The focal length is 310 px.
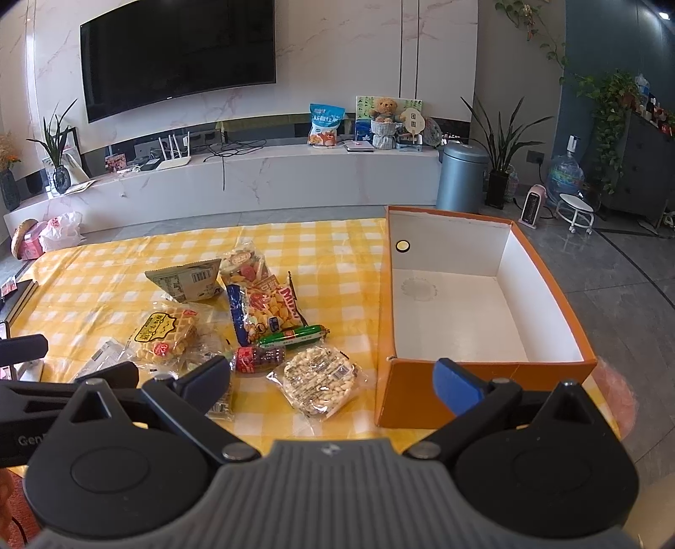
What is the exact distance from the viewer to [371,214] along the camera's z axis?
1636 millimetres

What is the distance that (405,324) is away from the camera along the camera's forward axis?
0.42 meters

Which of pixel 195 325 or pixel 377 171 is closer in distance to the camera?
pixel 195 325

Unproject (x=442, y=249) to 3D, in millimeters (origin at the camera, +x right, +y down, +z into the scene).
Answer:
(176, -56, 491)

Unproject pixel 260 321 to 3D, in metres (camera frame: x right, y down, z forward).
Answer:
(-0.093, 0.047, 0.394)

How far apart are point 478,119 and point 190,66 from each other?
5.598 feet

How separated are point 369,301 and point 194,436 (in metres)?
0.41

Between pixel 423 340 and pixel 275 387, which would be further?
pixel 423 340

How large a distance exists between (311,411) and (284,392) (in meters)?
0.04

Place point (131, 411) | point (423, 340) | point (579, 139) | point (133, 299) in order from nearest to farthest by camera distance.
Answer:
point (131, 411), point (423, 340), point (133, 299), point (579, 139)

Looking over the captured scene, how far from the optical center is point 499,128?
5.201ft

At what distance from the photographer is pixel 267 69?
52.85 inches

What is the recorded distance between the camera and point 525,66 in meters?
1.41

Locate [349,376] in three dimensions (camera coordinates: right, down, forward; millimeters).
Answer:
(18, 100, 335)

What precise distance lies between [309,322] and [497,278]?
329 millimetres

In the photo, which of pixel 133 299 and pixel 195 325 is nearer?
pixel 195 325

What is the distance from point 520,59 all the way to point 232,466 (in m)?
2.35

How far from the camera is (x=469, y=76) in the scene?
1487 millimetres

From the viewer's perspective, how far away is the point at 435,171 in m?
1.61

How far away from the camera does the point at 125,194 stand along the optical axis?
1497 mm

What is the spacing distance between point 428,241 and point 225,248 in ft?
1.21

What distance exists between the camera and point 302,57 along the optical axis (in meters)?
1.39

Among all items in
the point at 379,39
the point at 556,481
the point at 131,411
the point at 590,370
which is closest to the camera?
the point at 556,481
